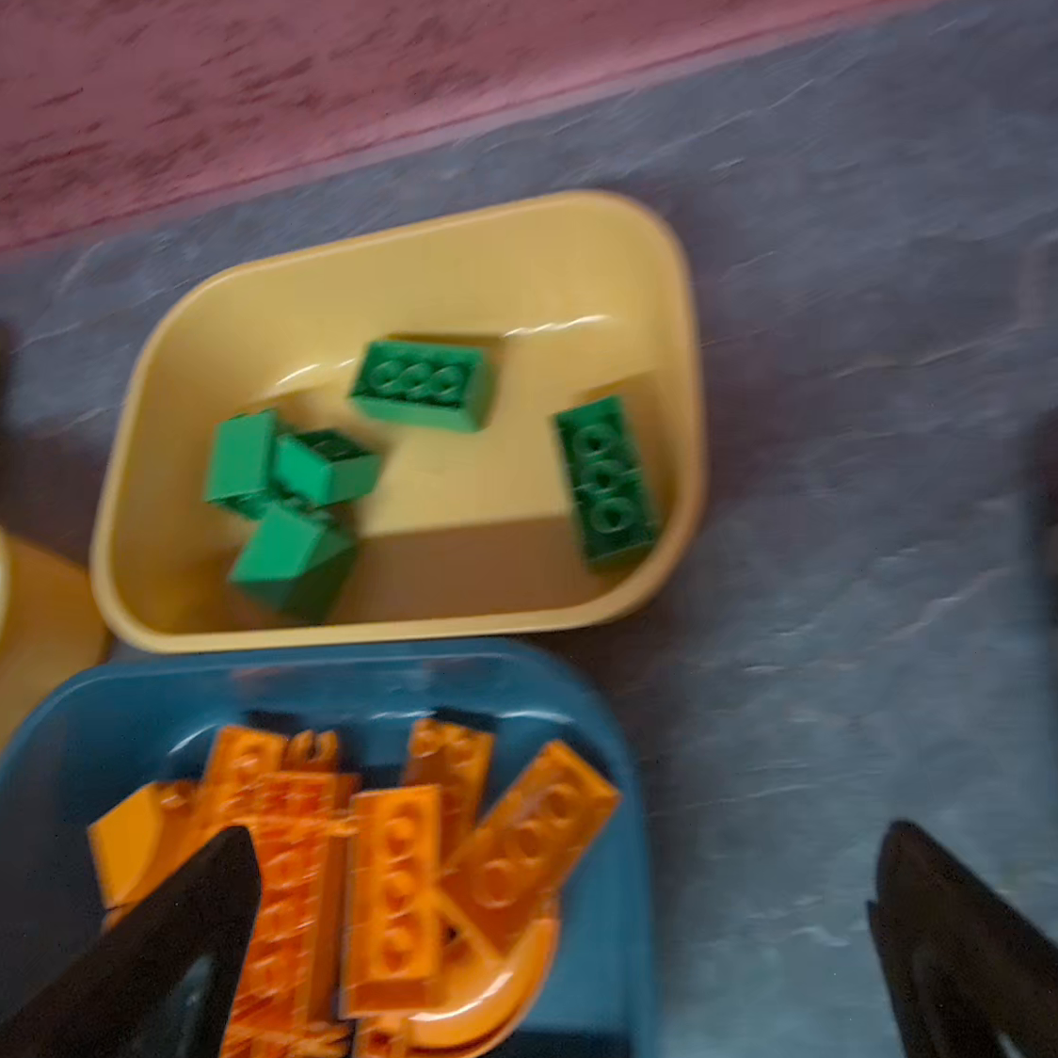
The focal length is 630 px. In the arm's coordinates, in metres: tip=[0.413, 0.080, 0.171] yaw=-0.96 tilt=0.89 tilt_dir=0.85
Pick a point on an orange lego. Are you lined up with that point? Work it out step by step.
Orange lego: pixel (512, 865)
Spot straight below the gripper: (648, 838)
Error right in the picture: about -0.051 m
Error up in the picture: about -0.010 m
Picture right, in the arm's axes = (cos(yaw), sin(yaw)) = (cos(-0.96), sin(-0.96)) = (0.574, -0.819)
Picture up, in the arm's axes = (-sin(yaw), cos(yaw)) = (0.819, 0.574)
Move = error right * picture right + error up * picture up = -0.051 * (0.574, -0.819) + (-0.010) * (0.819, 0.574) = (-0.037, 0.036) m
Goal = tip + move = (0.413, 0.080) + (-0.037, 0.036) = (0.376, 0.116) m
Length of the move = sqrt((-0.037)^2 + 0.036^2) = 0.052 m
Lined up (within 0.02 m)? 0.052 >= 0.02, so no
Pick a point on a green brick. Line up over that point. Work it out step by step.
Green brick: pixel (424, 383)
Spot straight below the gripper: (648, 838)
Error right in the picture: about -0.101 m
Error up in the picture: about 0.176 m
Picture right, in the arm's axes = (cos(yaw), sin(yaw)) = (cos(-0.96), sin(-0.96)) = (0.574, -0.819)
Picture up, in the arm's axes = (-sin(yaw), cos(yaw)) = (0.819, 0.574)
Move = error right * picture right + error up * picture up = -0.101 * (0.574, -0.819) + 0.176 * (0.819, 0.574) = (0.086, 0.184) m
Goal = tip + move = (0.413, 0.080) + (0.086, 0.184) = (0.499, 0.264) m
Length of the move = sqrt(0.086^2 + 0.184^2) = 0.203 m
Lined up to begin with (within 0.02 m)? 0.203 >= 0.02, so no
